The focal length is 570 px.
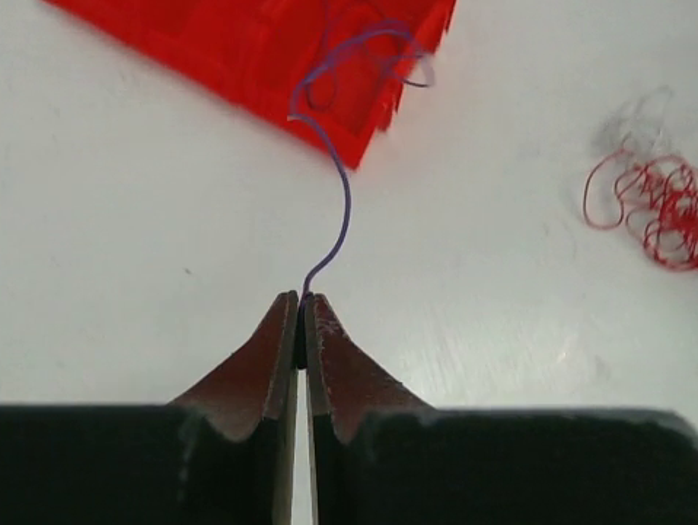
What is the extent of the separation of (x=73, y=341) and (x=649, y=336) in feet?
1.53

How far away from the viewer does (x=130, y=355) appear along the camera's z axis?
465 mm

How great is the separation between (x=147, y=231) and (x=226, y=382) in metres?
0.43

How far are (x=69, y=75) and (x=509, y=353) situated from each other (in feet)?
1.54

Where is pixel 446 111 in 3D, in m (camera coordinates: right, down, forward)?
(0.086, -0.134, 0.509)

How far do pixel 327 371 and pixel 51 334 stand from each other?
0.45m

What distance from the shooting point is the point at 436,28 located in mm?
452

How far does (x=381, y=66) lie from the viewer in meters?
0.51

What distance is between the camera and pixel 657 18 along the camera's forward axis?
52.7 centimetres

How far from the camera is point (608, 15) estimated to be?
528 millimetres

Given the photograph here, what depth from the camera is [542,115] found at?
50.7 centimetres

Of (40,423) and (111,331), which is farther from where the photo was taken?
(111,331)

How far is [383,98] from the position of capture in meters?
0.43

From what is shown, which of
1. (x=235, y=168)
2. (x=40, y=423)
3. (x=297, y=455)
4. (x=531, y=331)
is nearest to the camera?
(x=40, y=423)

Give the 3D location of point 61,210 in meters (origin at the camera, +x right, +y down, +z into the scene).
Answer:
(-0.257, -0.046, 0.492)

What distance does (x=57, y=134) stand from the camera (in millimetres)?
507

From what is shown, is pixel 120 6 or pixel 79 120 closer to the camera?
pixel 120 6

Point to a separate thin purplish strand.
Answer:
(347, 200)
